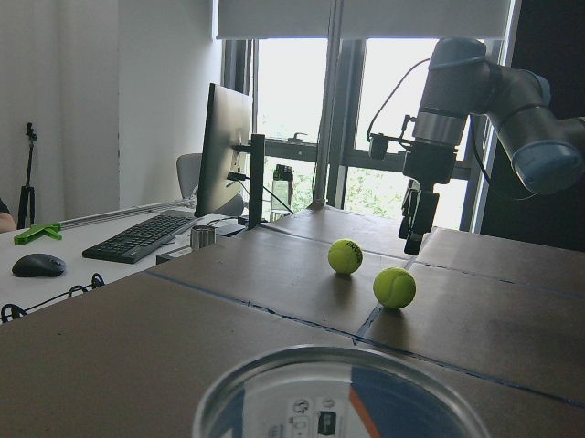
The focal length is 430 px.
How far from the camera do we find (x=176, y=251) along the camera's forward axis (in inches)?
38.60

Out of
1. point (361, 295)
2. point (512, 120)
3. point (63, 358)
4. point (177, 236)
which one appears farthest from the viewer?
point (177, 236)

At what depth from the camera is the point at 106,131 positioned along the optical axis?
2.247 m

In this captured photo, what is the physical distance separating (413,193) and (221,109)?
22.66 inches

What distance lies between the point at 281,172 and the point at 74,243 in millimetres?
645

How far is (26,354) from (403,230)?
1.755 feet

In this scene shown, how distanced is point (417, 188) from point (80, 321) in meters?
0.513

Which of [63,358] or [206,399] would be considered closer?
[206,399]

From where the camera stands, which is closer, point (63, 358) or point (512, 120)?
point (63, 358)

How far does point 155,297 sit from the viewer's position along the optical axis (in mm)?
656

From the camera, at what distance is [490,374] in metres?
0.523

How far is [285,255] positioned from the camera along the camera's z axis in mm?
910

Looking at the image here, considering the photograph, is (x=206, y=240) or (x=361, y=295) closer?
(x=361, y=295)

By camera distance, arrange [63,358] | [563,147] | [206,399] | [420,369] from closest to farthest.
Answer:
1. [206,399]
2. [63,358]
3. [420,369]
4. [563,147]

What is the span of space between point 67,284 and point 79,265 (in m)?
0.122

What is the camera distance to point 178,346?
1.728 ft

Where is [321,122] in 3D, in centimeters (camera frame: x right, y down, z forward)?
(9.4, -32.7, 140.6)

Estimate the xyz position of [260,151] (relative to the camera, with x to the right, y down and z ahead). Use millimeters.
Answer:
(-93, -203, 1236)

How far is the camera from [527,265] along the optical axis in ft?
3.258

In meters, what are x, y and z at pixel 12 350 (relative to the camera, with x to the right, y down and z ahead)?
(-0.322, 0.149, 0.486)

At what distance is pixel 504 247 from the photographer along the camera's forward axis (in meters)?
1.123

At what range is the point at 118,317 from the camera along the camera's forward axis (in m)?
0.585

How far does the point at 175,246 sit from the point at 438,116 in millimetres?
834
